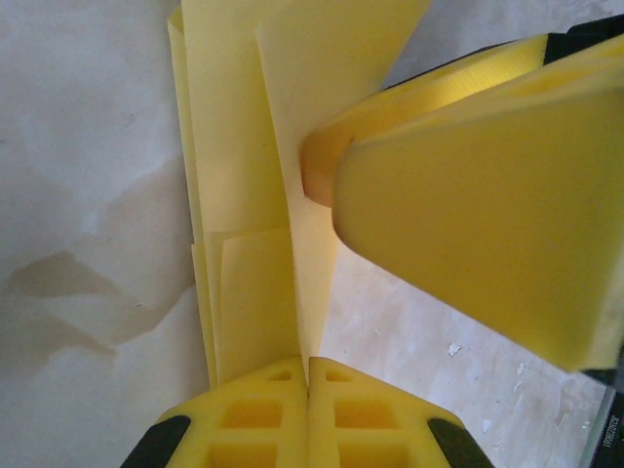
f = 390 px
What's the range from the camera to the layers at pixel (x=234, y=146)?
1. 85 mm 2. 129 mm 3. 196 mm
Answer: 1. 85 mm
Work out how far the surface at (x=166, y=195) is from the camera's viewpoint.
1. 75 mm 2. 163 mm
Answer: 1. 75 mm
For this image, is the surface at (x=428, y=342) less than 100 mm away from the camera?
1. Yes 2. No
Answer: 2. No
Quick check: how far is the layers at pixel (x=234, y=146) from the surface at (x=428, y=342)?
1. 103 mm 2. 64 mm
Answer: 1. 103 mm
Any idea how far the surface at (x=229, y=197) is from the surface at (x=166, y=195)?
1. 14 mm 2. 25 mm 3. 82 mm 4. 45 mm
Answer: 1. 14 mm
